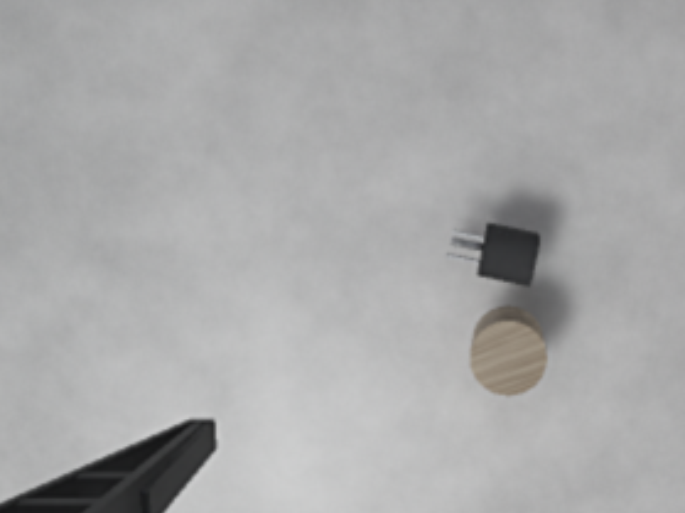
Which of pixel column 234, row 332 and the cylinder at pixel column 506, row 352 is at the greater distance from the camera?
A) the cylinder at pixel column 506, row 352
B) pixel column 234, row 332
B
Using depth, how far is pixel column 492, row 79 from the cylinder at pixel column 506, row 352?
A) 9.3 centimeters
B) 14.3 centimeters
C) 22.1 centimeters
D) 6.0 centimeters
B
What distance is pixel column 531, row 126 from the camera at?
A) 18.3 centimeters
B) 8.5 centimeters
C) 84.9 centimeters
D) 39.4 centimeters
D
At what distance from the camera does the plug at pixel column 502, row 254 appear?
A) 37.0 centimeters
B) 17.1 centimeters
A
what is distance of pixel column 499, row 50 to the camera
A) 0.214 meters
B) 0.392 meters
B
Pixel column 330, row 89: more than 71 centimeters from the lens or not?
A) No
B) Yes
A
